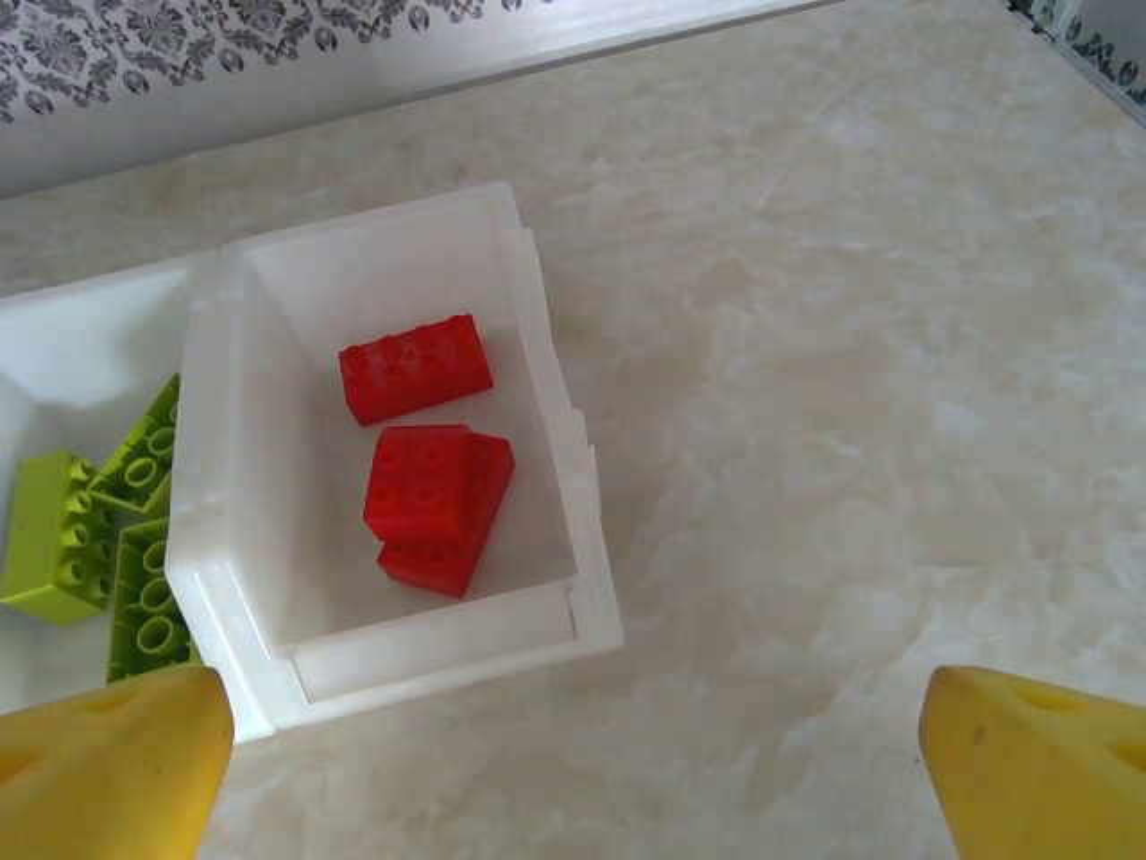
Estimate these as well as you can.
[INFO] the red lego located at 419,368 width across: 3.4 centimeters
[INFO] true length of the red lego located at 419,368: 6.3 centimeters
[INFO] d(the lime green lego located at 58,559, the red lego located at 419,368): 15.8 centimeters
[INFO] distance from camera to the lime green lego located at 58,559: 26.8 centimeters
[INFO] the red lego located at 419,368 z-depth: 31.2 centimeters
